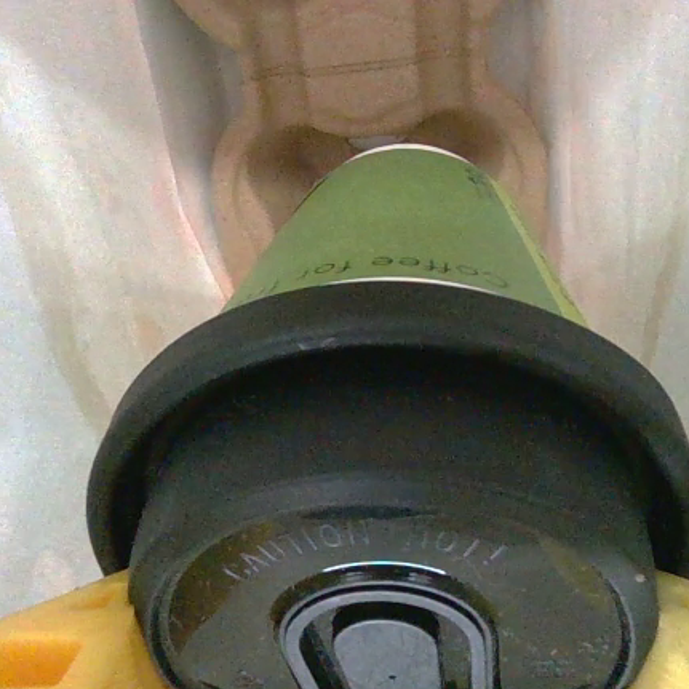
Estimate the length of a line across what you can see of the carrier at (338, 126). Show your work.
Physical size ≈ 9.7 cm
Edge pixels: (220, 139), (525, 106)
Size in the image = sqrt((525 - 220)^2 + (139 - 106)^2) = 307 px
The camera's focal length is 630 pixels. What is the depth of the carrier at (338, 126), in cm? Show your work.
Distance from the camera = focal length * physical size / size in the image = 630 * 9.7 / 307 = 19.9 cm
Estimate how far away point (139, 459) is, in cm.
8.0
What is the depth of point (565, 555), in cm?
6.6
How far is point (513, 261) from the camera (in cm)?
9.7
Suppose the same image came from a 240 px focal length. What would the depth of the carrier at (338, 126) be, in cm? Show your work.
Distance from the camera = focal length * physical size / size in the image = 240 * 9.7 / 307 = 7.6 cm
